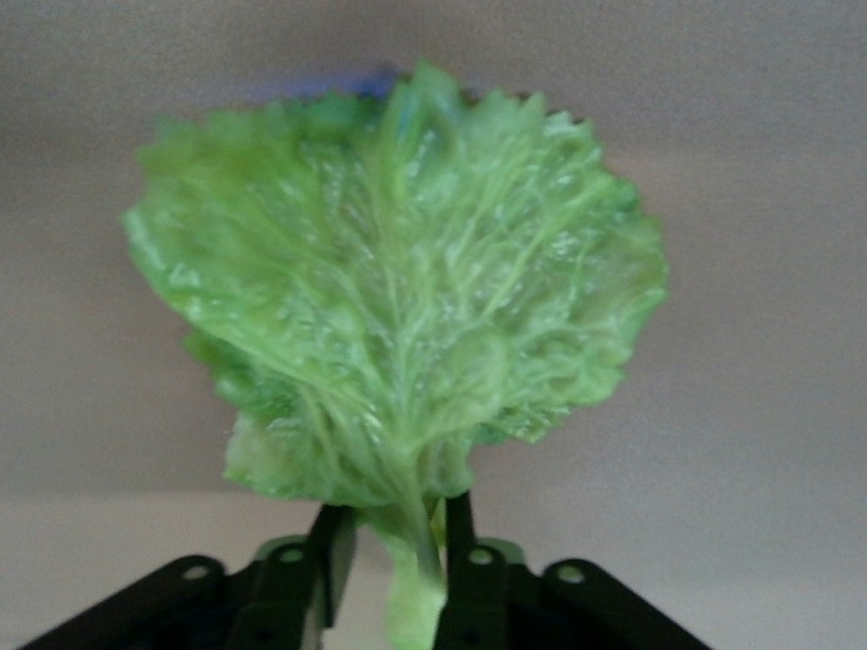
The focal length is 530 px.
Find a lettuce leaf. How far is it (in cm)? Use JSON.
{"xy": [405, 312], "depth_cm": 10.9}
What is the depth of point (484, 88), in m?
0.102
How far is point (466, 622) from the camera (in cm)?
9.1
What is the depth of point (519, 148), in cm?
10.3
